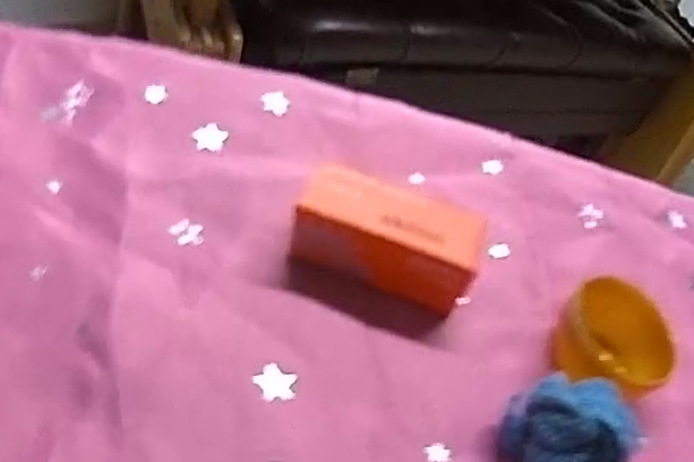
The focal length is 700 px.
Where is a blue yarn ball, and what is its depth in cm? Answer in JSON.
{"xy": [575, 435], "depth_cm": 17.4}
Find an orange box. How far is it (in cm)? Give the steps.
Location: (411, 246)
Edge pixels: (297, 203), (476, 270)
Size in pixels = sqrt((476 - 297)^2 + (270 - 203)^2) = 191 px
Actual size ≈ 5.6 cm
Distance from the camera = focal length * actual size / size in pixels = 700 * 5.6 / 191 = 20.5 cm
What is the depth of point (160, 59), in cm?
24.8
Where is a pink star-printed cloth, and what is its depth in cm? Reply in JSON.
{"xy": [2, 343], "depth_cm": 16.6}
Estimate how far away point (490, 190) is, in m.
0.262
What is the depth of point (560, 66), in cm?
104.4
